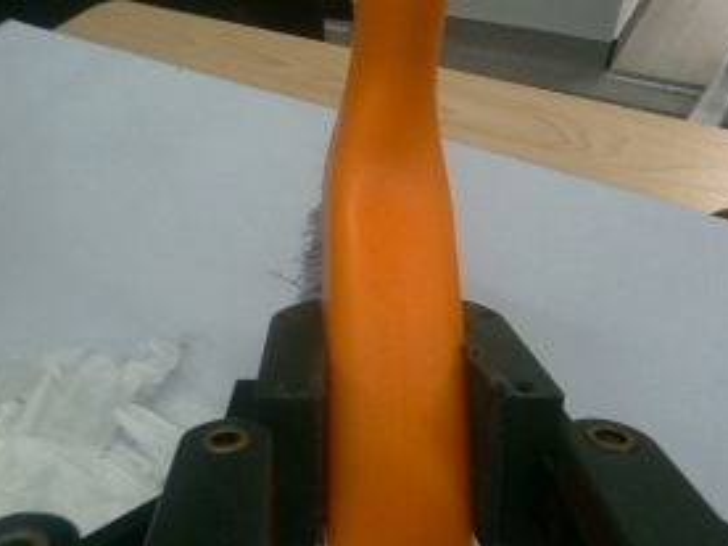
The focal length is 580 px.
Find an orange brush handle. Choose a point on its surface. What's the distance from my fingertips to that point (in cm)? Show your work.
Where the fingertips would meet: at (376, 349), depth ≈ 11.2 cm
Orange brush handle: at (396, 476), depth ≈ 8.2 cm
Ahead = object depth − fingertip depth = 8.2 − 11.2 = -3.0 cm
Right of the fingertips ≈ 0.1 cm
Down from the fingertips ≈ 1.6 cm
Distance = √(ahead² + right² + down²) = √((-3.0)² + 0.1² + 1.6²) = 3.4 cm
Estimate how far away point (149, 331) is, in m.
0.24
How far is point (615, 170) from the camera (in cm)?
30.1
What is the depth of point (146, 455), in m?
0.20
